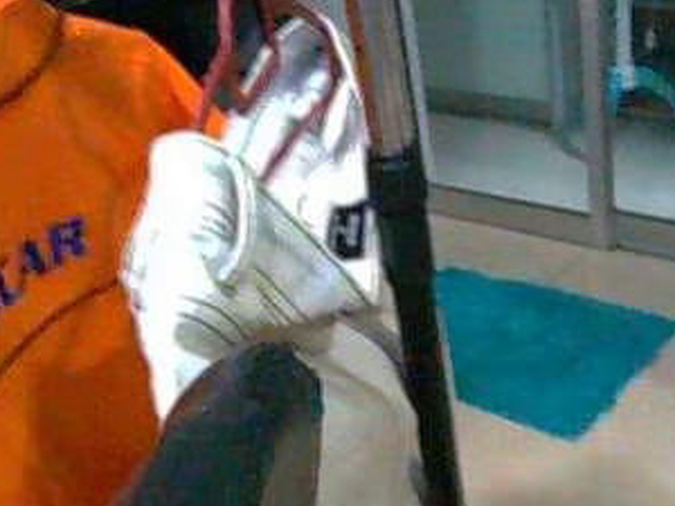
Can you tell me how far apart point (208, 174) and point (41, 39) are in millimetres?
181

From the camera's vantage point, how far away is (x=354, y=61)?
1.428 feet

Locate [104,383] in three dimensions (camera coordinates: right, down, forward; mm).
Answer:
(-129, 74, 528)

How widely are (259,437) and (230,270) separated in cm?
26.8

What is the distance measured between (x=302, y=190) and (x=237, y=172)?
0.393ft

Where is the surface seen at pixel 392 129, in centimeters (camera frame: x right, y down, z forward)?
(2.8, -6.0, 44.6)

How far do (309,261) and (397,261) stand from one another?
91 millimetres

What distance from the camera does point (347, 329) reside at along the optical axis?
0.436m

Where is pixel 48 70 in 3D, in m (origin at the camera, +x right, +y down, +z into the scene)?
(-0.146, -0.092, 0.491)

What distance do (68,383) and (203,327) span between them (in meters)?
0.200

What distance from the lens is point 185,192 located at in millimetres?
348

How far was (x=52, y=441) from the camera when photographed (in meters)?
0.499

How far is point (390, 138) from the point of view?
0.447 meters

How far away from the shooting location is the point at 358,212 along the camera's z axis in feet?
1.535

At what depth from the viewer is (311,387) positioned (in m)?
0.095

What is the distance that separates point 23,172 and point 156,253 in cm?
16.4

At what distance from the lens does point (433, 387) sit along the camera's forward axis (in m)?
0.514

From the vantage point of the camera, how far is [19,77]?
47.2 cm
